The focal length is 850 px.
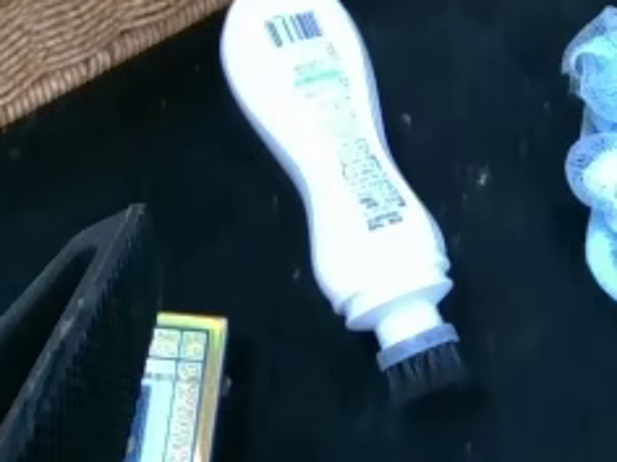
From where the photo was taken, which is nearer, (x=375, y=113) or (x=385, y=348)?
(x=385, y=348)

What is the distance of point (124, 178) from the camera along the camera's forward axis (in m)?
0.30

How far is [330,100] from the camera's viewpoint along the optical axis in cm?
27.7

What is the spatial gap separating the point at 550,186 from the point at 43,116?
0.18m

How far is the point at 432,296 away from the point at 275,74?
0.292 feet

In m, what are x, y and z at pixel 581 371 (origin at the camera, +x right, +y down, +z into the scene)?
(0.095, 0.049, 0.284)

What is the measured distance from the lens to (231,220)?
0.30 m

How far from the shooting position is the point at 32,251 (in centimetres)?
29.0

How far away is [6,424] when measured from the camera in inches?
3.24

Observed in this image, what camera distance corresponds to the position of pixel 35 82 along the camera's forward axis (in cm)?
29.6

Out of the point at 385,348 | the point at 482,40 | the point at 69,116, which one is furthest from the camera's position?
the point at 482,40

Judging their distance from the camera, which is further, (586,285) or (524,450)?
(586,285)

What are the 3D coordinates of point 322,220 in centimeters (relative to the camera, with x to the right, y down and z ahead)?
(0.5, -0.3, 26.7)

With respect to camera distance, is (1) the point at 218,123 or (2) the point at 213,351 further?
(1) the point at 218,123

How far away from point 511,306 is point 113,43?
0.547 ft

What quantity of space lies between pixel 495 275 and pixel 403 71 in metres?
0.09

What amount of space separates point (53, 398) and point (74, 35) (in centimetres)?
22.2

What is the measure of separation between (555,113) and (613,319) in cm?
8.4

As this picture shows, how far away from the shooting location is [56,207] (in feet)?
0.97

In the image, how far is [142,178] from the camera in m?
0.30

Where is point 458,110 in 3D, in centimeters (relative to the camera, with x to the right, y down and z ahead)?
(5.8, -4.6, 31.9)

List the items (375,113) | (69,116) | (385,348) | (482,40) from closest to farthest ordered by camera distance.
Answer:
(385,348) < (375,113) < (69,116) < (482,40)

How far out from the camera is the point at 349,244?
10.29 inches
